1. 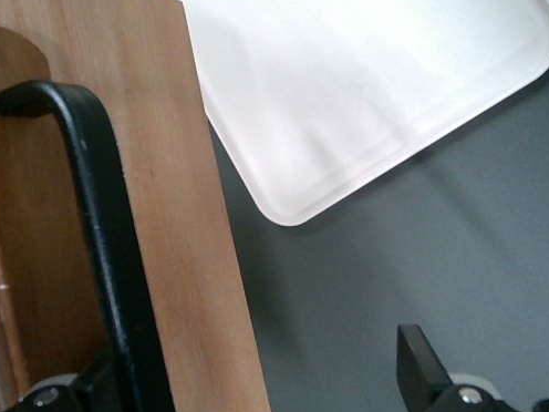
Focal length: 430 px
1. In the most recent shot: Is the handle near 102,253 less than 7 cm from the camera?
No
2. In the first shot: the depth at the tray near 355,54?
33.3 cm
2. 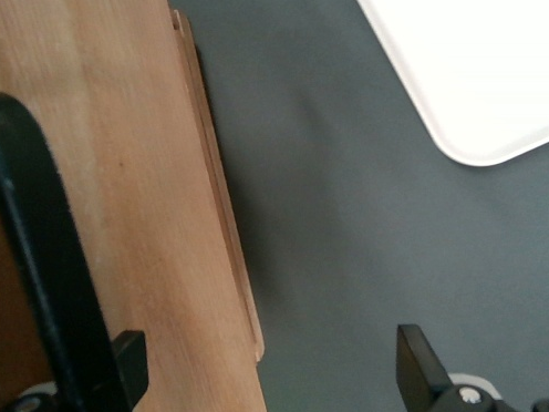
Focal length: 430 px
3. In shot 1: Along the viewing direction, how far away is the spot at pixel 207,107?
40.5 cm
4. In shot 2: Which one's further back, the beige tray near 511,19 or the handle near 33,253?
The beige tray
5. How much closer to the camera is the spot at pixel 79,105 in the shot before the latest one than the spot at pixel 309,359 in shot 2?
30.6 cm
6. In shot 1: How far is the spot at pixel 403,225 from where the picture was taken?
33.7 cm
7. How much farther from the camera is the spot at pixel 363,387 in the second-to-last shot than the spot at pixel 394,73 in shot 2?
7.1 cm
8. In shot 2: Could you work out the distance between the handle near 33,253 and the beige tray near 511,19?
29.4 cm
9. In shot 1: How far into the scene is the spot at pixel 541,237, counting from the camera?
29.2 cm
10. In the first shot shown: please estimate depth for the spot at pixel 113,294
11.5 cm
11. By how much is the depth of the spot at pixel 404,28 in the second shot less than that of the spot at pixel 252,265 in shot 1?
11.9 cm
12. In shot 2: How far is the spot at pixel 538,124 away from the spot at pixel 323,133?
15.3 cm
